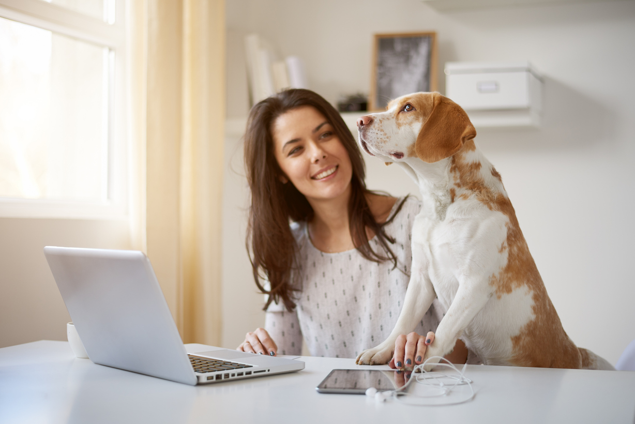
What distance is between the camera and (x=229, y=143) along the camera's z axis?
266cm

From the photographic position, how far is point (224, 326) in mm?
2676

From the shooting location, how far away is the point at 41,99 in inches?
68.7

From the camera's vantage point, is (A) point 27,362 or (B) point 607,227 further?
(B) point 607,227

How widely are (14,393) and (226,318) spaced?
189 cm

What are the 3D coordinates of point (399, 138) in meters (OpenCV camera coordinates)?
(0.17, -0.15, 1.10)

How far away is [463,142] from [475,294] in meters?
0.30

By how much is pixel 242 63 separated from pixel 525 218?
4.96 ft

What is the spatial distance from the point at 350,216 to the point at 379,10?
142 cm

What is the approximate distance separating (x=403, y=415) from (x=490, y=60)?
81.7 inches

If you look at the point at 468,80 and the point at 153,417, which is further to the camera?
the point at 468,80

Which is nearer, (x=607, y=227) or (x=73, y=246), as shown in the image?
(x=73, y=246)

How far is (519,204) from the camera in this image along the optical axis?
2.37 meters

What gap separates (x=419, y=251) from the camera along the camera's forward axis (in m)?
1.11

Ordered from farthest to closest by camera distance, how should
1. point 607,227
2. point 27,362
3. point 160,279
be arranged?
point 607,227
point 160,279
point 27,362

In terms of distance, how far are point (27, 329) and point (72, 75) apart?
2.93 ft

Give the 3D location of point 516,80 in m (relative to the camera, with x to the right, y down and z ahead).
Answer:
(0.79, -0.52, 2.09)

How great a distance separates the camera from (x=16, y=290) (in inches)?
58.2

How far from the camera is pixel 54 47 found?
1.77m

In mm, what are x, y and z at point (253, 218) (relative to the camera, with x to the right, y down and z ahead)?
(-200, 22, 1624)

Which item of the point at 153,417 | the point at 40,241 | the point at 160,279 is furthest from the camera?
the point at 160,279

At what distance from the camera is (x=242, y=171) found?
2687 millimetres

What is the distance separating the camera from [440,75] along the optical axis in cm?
243
